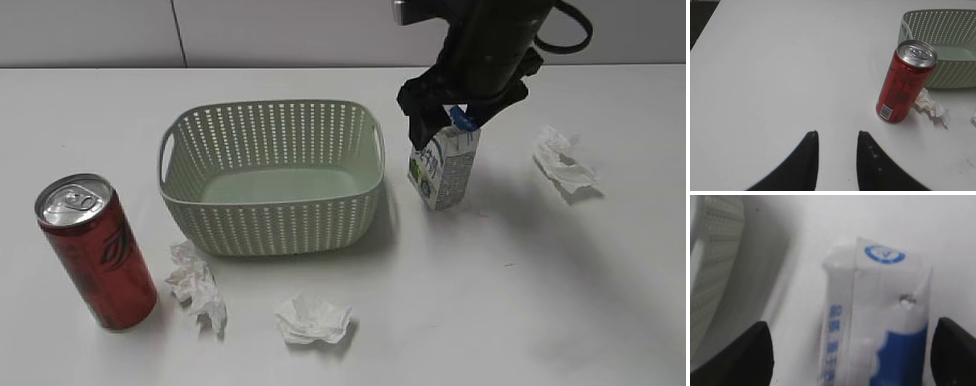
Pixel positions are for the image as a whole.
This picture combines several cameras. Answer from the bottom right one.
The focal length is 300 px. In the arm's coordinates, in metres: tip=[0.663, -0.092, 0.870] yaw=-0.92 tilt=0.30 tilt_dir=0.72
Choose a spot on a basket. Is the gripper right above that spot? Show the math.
Basket: pixel (703, 256)
Spot straight below the gripper: (853, 306)
Offset right in the picture ≈ -0.063 m
Offset up in the picture ≈ 0.035 m
Picture right, in the arm's axes = (cos(yaw), sin(yaw)) = (cos(-0.92), sin(-0.92)) = (0.606, -0.796)
Picture up, in the arm's axes = (-sin(yaw), cos(yaw)) = (0.796, 0.606)
Move = offset right × picture right + offset up × picture up = -0.063 × (0.606, -0.796) + 0.035 × (0.796, 0.606) = (-0.010, 0.071) m
Goal = tip + move = (0.663, -0.092) + (-0.010, 0.071) = (0.653, -0.021) m
Length of the move = √((-0.010)² + 0.071²) = 0.072 m
Lined up (within 0.02 m)? 0.072 ≥ 0.02, so no
